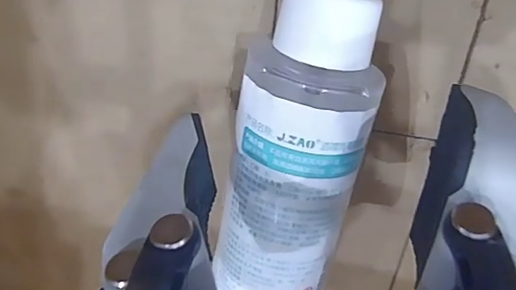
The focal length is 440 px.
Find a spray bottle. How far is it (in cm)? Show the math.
Position in the image: (311, 93)
Opposite edges: (241, 88), (375, 113)
Apparent size = sqrt((375 - 241)^2 + (113 - 88)^2) = 136 px
Actual size: about 3.5 cm
Depth = focal length * actual size / apparent size = 440 * 3.5 / 136 = 11.3 cm
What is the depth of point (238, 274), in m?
0.132
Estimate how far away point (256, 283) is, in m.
0.130
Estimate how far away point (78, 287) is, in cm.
19.0
